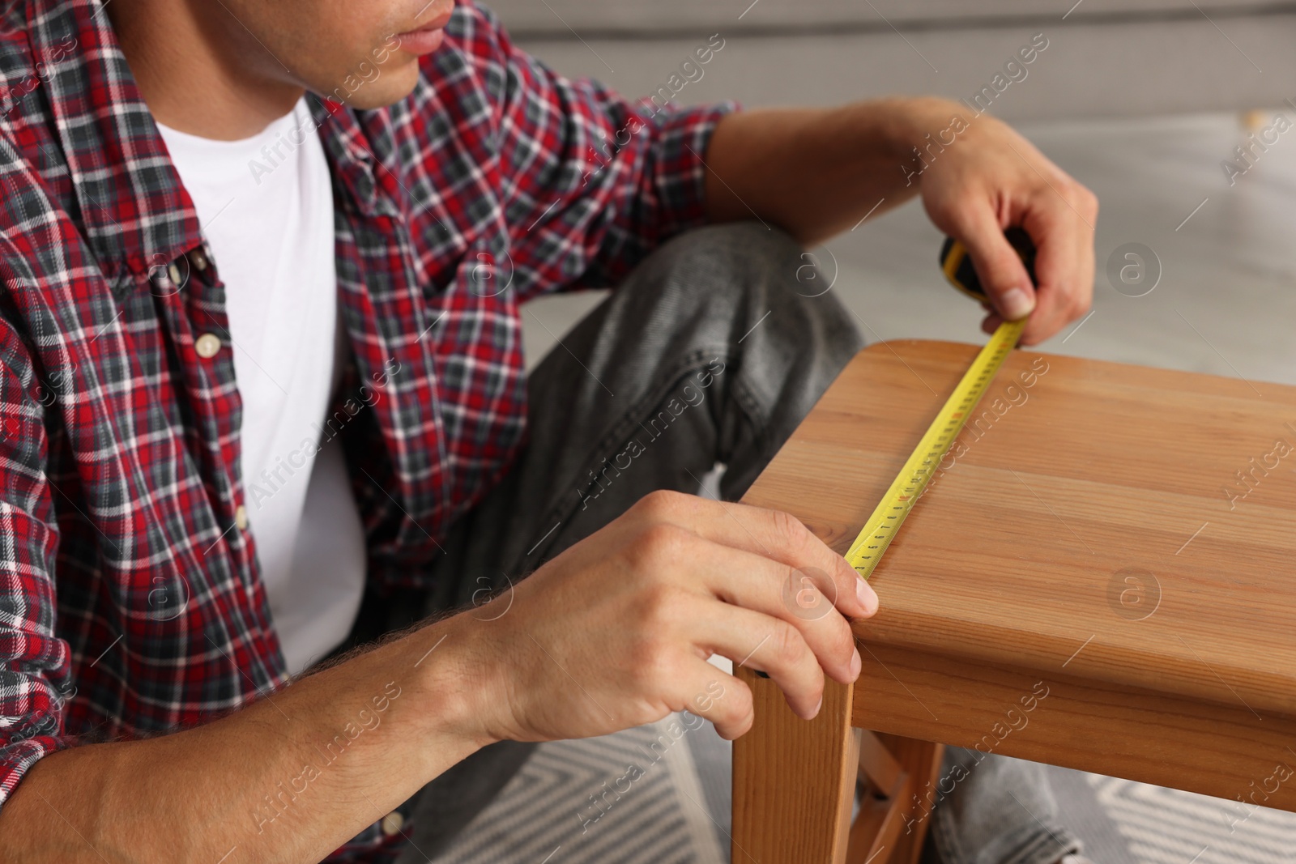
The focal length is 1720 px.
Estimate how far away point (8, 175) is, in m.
0.989
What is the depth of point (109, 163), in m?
1.049
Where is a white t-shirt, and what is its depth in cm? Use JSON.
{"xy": [283, 368], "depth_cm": 119.1}
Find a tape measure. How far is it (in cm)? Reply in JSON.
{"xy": [948, 412], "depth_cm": 101.4}
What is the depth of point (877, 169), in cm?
131.7
